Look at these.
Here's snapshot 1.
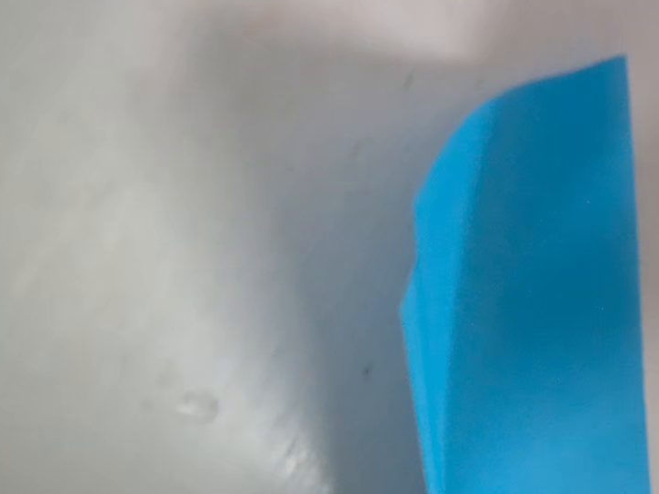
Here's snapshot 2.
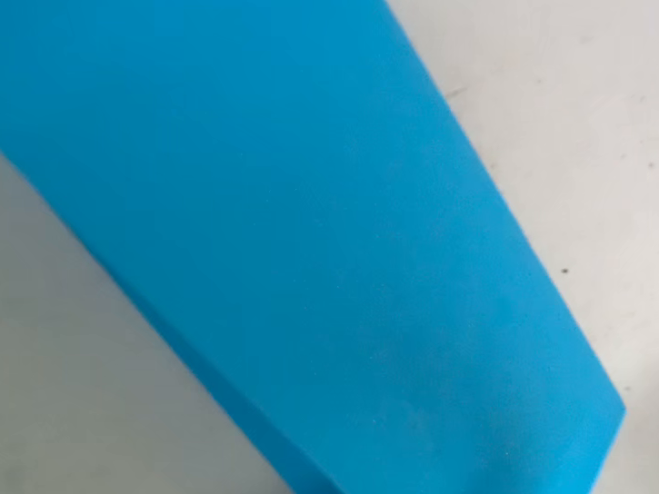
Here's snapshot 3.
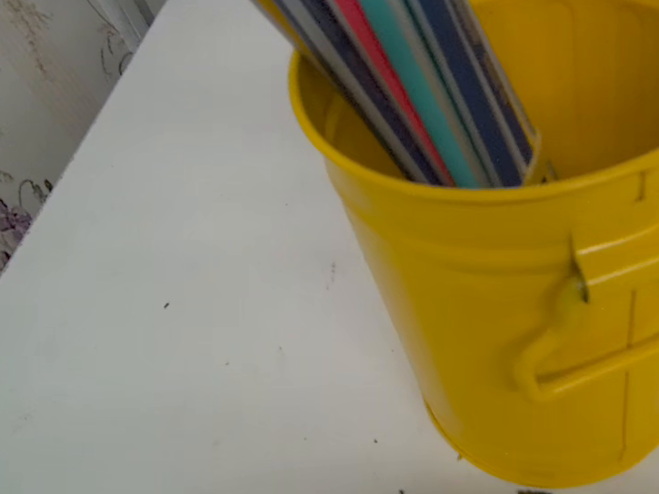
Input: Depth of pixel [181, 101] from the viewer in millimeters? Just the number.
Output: 378
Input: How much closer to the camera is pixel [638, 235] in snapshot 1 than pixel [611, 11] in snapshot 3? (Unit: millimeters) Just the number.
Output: 53
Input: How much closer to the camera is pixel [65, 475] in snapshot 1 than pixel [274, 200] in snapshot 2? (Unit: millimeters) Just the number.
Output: 38
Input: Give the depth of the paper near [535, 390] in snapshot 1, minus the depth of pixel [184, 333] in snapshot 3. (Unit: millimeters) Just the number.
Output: -172
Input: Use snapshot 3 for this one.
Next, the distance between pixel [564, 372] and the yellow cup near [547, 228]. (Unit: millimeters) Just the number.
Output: 39
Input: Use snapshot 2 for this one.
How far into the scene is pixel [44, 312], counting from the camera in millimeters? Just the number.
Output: 91
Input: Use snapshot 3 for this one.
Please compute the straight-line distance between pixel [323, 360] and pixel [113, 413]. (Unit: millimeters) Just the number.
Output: 82
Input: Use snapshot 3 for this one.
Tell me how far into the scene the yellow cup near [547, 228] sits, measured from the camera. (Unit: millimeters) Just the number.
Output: 96
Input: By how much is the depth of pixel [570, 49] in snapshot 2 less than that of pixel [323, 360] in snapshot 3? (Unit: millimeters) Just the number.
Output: 106
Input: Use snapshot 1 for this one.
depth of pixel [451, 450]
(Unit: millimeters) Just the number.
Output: 83
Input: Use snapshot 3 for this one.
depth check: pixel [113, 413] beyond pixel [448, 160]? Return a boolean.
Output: true
